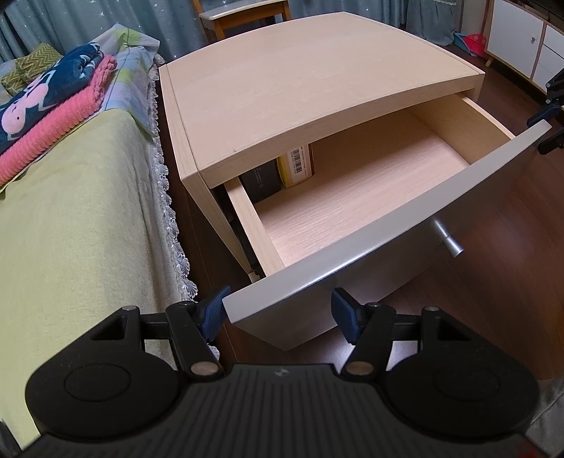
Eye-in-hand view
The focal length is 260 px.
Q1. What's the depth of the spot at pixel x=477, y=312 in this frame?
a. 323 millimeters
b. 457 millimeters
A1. b

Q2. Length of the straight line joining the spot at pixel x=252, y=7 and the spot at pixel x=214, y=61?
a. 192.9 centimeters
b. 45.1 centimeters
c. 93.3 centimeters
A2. c

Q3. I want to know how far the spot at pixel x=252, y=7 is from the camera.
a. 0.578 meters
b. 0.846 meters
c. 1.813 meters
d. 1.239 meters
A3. b

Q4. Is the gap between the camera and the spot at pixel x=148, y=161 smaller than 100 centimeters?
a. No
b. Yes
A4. b

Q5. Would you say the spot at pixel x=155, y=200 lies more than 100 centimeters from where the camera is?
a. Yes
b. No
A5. b

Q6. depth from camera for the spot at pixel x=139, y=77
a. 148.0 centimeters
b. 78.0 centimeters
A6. b

